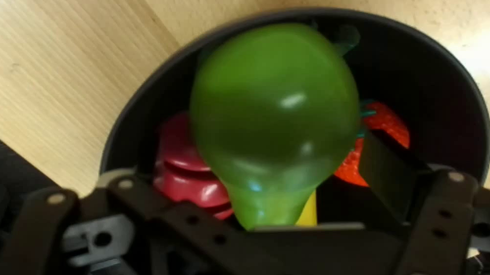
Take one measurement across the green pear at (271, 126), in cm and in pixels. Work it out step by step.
Physical size ≈ 6.3 cm
Edges: (194, 137), (362, 114)
Size in the image = √((362 - 194)² + (137 - 114)²) = 170 px
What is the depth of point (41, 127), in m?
0.214
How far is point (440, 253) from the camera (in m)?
0.076
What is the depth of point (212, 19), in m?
0.181
